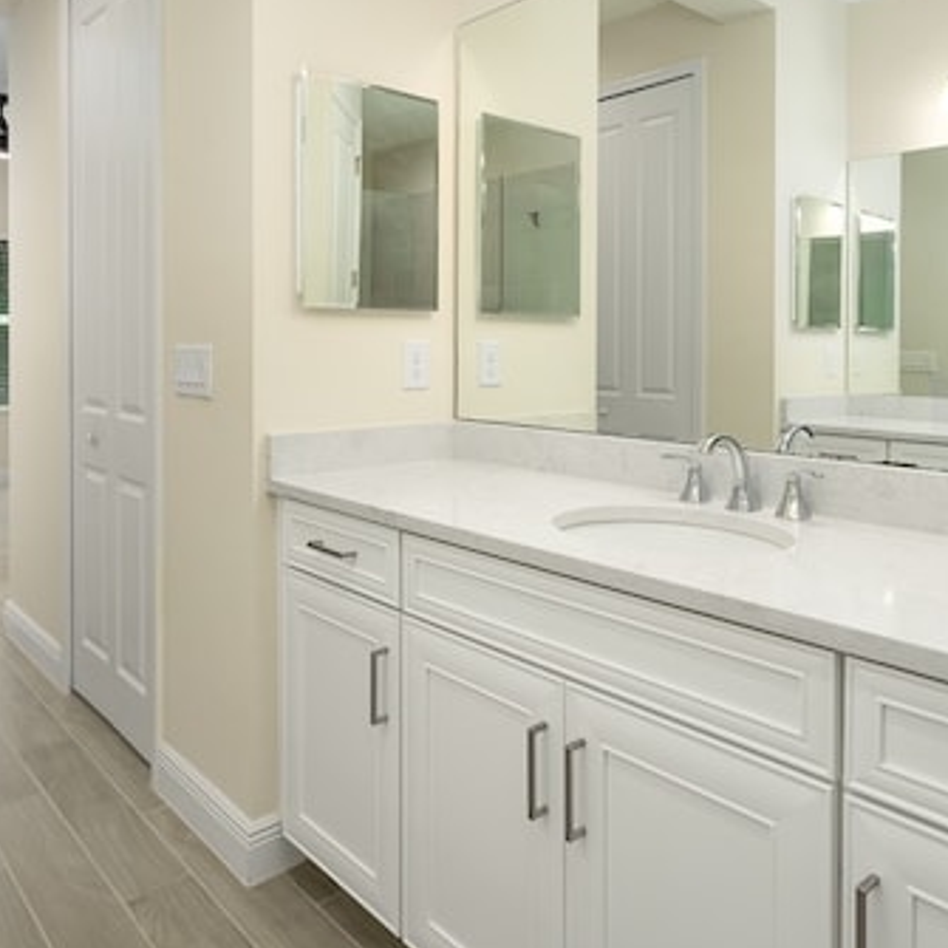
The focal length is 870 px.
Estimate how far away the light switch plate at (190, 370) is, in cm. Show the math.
Edges: (192, 343), (192, 397)
Real size: about 13.3 cm
Size in pixels = 397 - 343 = 54 px
Depth = focal length * real size / size in pixels = 870 * 13.3 / 54 = 214.3 cm
